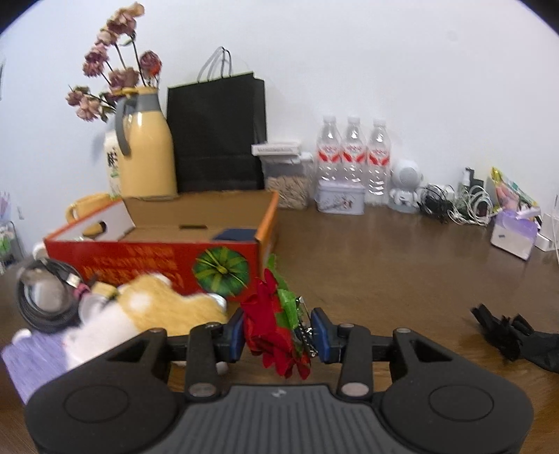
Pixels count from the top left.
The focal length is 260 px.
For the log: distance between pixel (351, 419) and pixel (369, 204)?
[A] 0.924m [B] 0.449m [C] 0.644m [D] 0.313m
[C] 0.644m
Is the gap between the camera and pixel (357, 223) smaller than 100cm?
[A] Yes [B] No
[A] Yes
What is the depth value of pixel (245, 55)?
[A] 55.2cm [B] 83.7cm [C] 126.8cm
[A] 55.2cm
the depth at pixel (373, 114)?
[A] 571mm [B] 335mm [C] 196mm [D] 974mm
[A] 571mm
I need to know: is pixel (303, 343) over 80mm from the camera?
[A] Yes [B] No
[A] Yes
